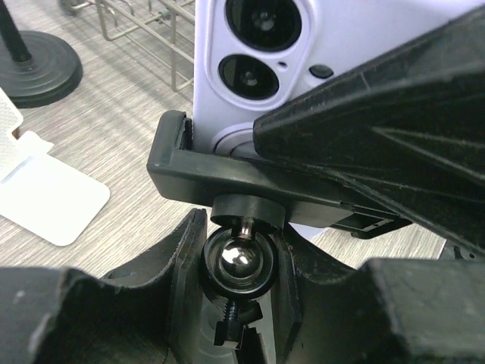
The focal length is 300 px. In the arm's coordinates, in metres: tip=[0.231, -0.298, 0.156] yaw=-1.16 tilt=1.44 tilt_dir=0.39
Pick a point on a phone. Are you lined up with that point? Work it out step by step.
Phone: pixel (265, 52)
Spot straight below the gripper: (236, 220)
Gap right in the image: about -0.010 m, after correcting for the viewing angle (in raw pixels, the point is right of the landing spot)
Gap up in the image: about -0.002 m
Image right, in the arm's axes = (cos(yaw), sin(yaw)) = (cos(-1.16), sin(-1.16)) = (0.399, -0.917)
Image up, in the arm's axes = (-sin(yaw), cos(yaw)) = (0.917, 0.399)
Move = gap right * image right + gap up * image up = -0.010 * (0.399, -0.917) + (-0.002) * (0.917, 0.399) = (-0.006, 0.008) m
Goal = tip + move = (0.231, -0.298) + (-0.006, 0.008) = (0.225, -0.290) m
Length of the move = sqrt((-0.006)^2 + 0.008^2) = 0.010 m
Lined up (within 0.02 m)? 0.010 < 0.02, so yes
